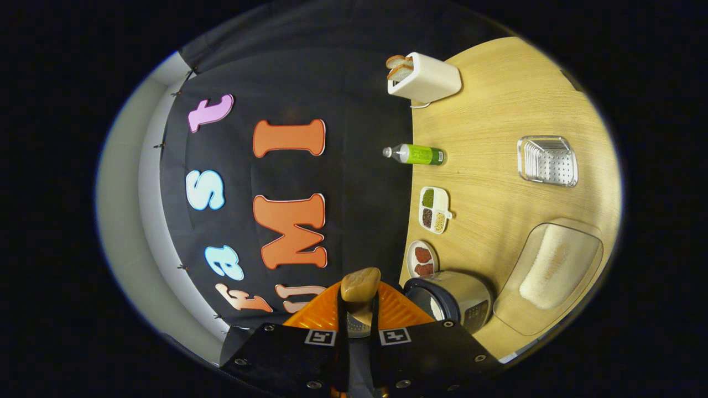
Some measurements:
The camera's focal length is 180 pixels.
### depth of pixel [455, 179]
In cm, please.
I'd estimate 47.1cm.

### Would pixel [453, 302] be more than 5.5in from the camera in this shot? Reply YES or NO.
YES

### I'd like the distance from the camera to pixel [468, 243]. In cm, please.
Approximately 42.4cm.

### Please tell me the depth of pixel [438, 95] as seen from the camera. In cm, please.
Pixel [438, 95] sits about 38.8cm away.

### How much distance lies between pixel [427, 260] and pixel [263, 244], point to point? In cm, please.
About 69.8cm, straight-line.

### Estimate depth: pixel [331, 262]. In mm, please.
776mm, roughly.

